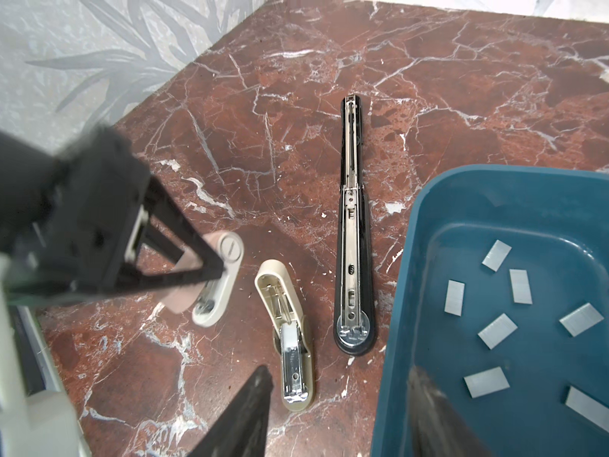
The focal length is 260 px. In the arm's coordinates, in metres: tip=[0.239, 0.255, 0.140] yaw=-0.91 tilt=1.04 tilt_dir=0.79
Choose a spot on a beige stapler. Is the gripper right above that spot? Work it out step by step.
Beige stapler: at (229, 253)
Spot straight below the gripper: (370, 389)
Offset right in the picture ≈ -0.097 m
Offset up in the picture ≈ 0.087 m
Picture right, in the arm's axes = (cos(yaw), sin(yaw)) = (cos(-0.91), sin(-0.91)) = (0.614, -0.790)
Picture up, in the arm's axes = (-sin(yaw), cos(yaw)) = (0.790, 0.614)
Move = offset right × picture right + offset up × picture up = -0.097 × (0.614, -0.790) + 0.087 × (0.790, 0.614) = (0.009, 0.130) m
Target = tip + move = (0.239, 0.255) + (0.009, 0.130) = (0.248, 0.385) m
Length of the move = √(0.009² + 0.130²) = 0.130 m
Lined up (within 0.02 m)? 0.130 ≥ 0.02, so no
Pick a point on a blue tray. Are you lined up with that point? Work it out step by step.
Blue tray: at (513, 186)
Spot straight below the gripper: (370, 389)
Offset right in the picture ≈ 0.129 m
Offset up in the picture ≈ 0.125 m
Picture right, in the arm's axes = (cos(yaw), sin(yaw)) = (cos(-0.91), sin(-0.91)) = (0.614, -0.790)
Picture up, in the arm's axes = (-sin(yaw), cos(yaw)) = (0.790, 0.614)
Move = offset right × picture right + offset up × picture up = 0.129 × (0.614, -0.790) + 0.125 × (0.790, 0.614) = (0.178, -0.025) m
Target = tip + move = (0.239, 0.255) + (0.178, -0.025) = (0.417, 0.230) m
Length of the move = √(0.178² + (-0.025)²) = 0.180 m
Lined up (within 0.02 m)? 0.180 ≥ 0.02, so no
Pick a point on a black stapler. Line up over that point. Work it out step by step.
Black stapler: at (353, 237)
Spot straight below the gripper: (370, 389)
Offset right in the picture ≈ -0.003 m
Offset up in the picture ≈ 0.114 m
Picture right, in the arm's axes = (cos(yaw), sin(yaw)) = (cos(-0.91), sin(-0.91)) = (0.614, -0.790)
Picture up, in the arm's axes = (-sin(yaw), cos(yaw)) = (0.790, 0.614)
Move = offset right × picture right + offset up × picture up = -0.003 × (0.614, -0.790) + 0.114 × (0.790, 0.614) = (0.088, 0.072) m
Target = tip + move = (0.239, 0.255) + (0.088, 0.072) = (0.327, 0.327) m
Length of the move = √(0.088² + 0.072²) = 0.114 m
Lined up already (within 0.02 m)? 0.114 ≥ 0.02, so no
